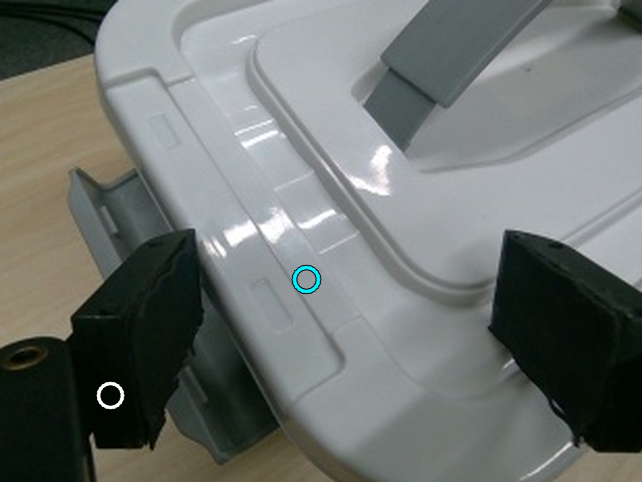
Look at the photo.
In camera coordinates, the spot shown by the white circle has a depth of 6.6 cm.
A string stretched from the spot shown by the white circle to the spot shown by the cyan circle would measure 4.3 cm.
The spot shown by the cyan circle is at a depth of 9.5 cm.
